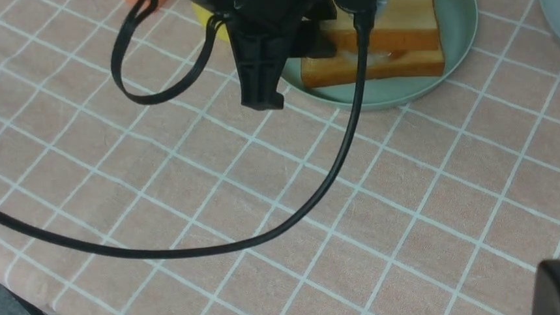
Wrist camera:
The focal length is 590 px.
Need the closer of the surface at (13, 167) and the surface at (125, 291) to the camera.
the surface at (125, 291)
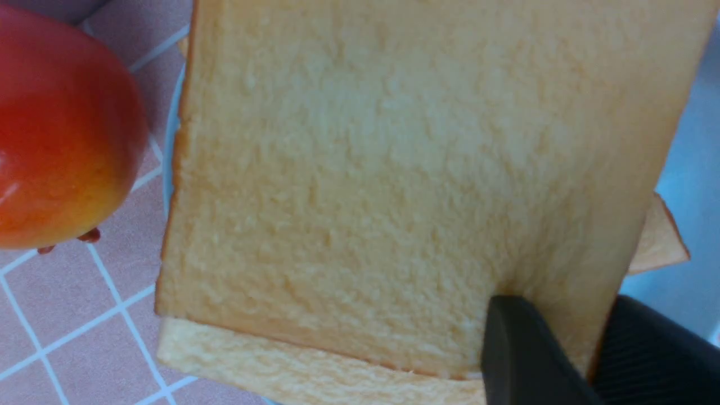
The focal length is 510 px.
Need the closer of the surface at (158, 27) and the surface at (324, 262) to the camera.
the surface at (324, 262)
